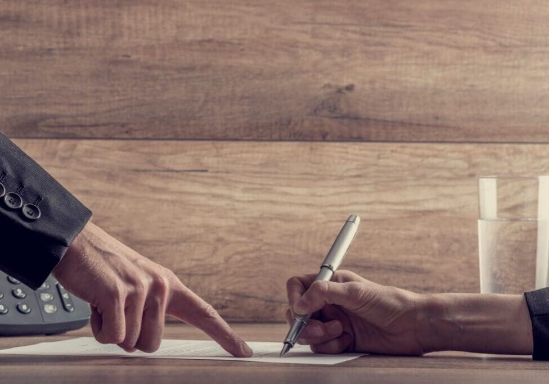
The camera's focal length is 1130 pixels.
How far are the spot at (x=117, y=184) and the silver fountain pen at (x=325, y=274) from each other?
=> Around 32.9 centimeters.
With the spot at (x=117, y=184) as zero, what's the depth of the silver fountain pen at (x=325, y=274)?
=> Around -24.0 centimeters.
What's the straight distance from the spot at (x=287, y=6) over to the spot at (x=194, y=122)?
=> Around 16.0 centimeters.
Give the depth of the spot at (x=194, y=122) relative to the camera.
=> Around 120.8 centimeters.
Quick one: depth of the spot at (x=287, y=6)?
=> Around 121.3 centimeters.
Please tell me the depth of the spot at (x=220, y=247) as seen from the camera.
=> Around 119.7 centimeters.
